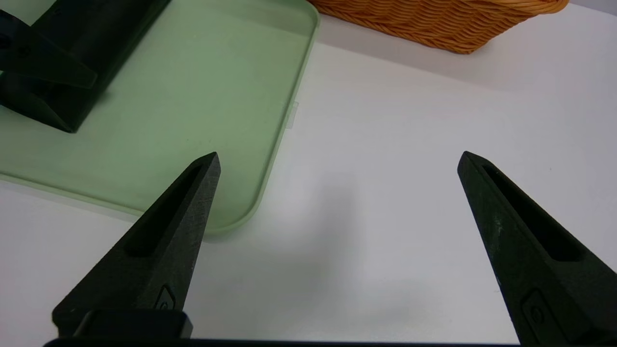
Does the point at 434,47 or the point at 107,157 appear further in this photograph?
the point at 434,47

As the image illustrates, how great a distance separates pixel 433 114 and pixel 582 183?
0.494ft

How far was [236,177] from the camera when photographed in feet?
0.811

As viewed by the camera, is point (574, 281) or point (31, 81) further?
point (31, 81)

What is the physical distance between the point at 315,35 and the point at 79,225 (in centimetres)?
27.0

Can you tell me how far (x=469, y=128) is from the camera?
30.2 centimetres

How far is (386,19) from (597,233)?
0.924 feet

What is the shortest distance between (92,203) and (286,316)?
0.524ft

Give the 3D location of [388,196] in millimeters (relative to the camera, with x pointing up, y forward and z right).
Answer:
(-17, 258, 64)

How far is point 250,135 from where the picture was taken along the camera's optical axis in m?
0.266

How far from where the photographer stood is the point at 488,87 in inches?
13.07

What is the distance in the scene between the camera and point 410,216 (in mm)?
252

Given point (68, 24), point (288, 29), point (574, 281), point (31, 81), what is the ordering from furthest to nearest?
point (288, 29) → point (68, 24) → point (31, 81) → point (574, 281)

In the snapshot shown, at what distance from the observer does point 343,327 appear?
0.684 ft

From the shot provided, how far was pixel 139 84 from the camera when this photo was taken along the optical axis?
27.4 centimetres

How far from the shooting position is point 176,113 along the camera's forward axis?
265 mm

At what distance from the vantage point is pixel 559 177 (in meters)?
0.289

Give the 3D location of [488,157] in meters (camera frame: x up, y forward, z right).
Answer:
(0.017, 0.289, 0.165)

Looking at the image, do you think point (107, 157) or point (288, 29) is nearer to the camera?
point (107, 157)

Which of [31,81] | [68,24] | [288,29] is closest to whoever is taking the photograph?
[31,81]

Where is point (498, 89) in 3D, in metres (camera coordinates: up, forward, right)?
(0.093, 0.333, 0.201)

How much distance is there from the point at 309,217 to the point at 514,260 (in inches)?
6.66
